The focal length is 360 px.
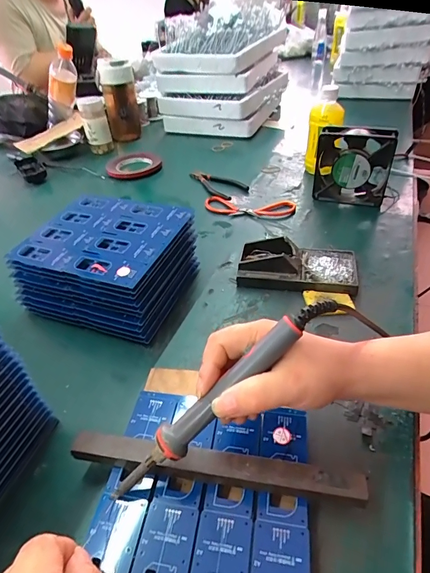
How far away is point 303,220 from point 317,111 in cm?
24.5

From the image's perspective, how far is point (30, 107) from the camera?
0.994 meters

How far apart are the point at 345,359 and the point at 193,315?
0.236 m

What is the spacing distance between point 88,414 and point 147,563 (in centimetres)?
15.6

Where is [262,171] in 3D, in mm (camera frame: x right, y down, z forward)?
(98, -240, 757)

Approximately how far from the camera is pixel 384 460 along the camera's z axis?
320 mm

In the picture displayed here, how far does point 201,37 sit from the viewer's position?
1.016 metres

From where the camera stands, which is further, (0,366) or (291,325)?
(0,366)

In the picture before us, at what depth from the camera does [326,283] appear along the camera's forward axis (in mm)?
471

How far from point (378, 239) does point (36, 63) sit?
51.09 inches

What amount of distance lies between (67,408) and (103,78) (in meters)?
0.842

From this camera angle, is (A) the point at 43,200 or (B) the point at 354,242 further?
(A) the point at 43,200

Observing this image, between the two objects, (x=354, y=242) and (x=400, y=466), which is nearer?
(x=400, y=466)

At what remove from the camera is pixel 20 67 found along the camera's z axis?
4.096ft

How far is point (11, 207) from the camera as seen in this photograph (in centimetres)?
110.5

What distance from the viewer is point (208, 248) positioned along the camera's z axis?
57.4cm

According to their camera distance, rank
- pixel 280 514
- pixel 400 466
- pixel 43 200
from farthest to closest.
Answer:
1. pixel 43 200
2. pixel 400 466
3. pixel 280 514

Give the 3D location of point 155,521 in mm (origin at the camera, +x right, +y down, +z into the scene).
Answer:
(-45, 179, 278)

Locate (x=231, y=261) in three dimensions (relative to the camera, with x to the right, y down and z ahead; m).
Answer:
(0.025, -0.037, 0.547)

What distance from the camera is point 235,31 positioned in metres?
1.001

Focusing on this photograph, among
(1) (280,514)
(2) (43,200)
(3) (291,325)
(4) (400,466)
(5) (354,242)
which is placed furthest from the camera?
(2) (43,200)

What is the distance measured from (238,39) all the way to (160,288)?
906mm

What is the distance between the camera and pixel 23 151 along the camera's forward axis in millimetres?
894
